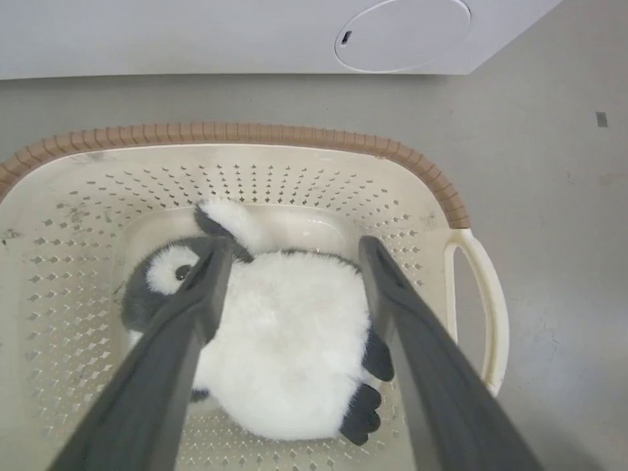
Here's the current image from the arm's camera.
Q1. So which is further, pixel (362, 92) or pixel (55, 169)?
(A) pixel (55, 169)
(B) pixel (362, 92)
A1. (B) pixel (362, 92)

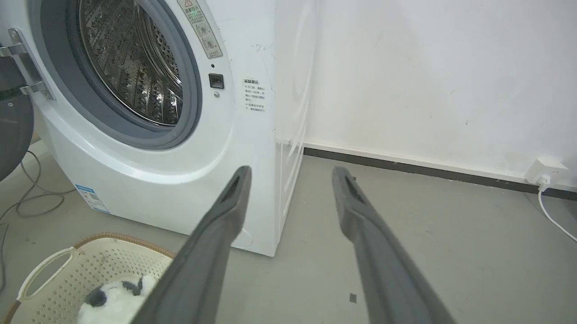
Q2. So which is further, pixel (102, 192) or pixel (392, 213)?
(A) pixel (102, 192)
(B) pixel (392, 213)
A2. (B) pixel (392, 213)

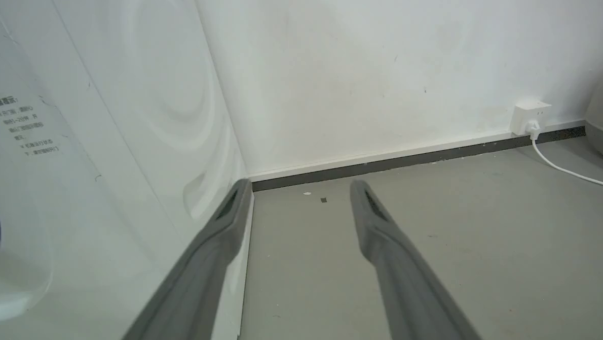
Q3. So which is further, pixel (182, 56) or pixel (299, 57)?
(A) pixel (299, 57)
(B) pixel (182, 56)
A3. (A) pixel (299, 57)

